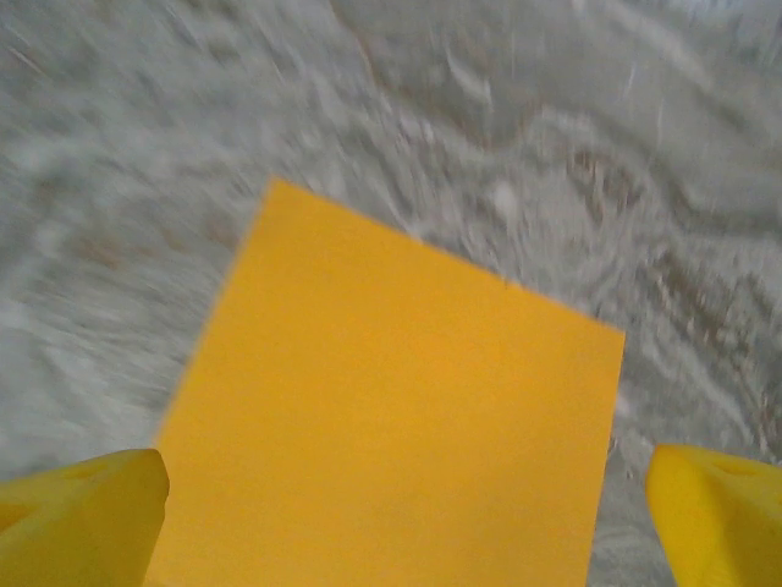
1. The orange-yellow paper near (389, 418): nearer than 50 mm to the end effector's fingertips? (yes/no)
no
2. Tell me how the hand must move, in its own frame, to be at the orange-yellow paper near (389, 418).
left 6 mm, down 65 mm, forward 93 mm
